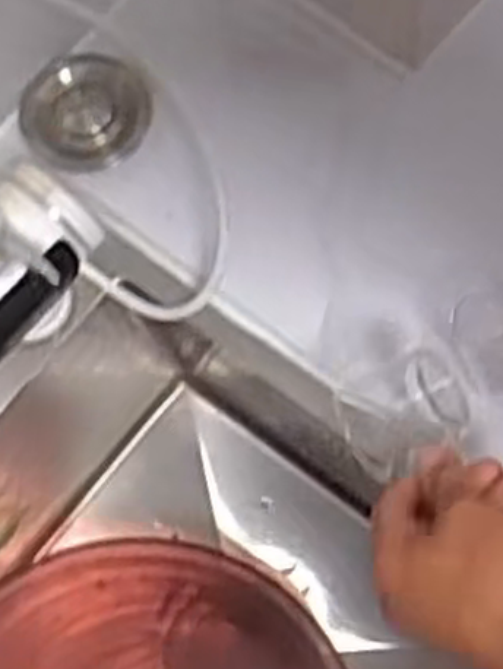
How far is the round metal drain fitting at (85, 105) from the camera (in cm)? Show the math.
Endpoints: (17, 110), (152, 110)
Actual size ≈ 8.3 cm
Apparent size = 152 - 17 = 135 px
Focal length ≈ 1120 px
Distance from the camera = focal length * actual size / apparent size = 1120 * 8.3 / 135 = 68.9 cm
